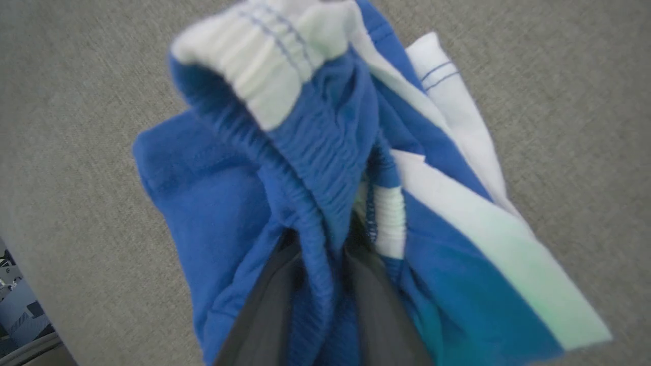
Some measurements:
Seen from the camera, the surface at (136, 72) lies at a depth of 5in.
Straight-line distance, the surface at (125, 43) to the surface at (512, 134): 8in.
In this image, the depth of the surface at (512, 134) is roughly 4in.
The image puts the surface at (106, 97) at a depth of 5in.
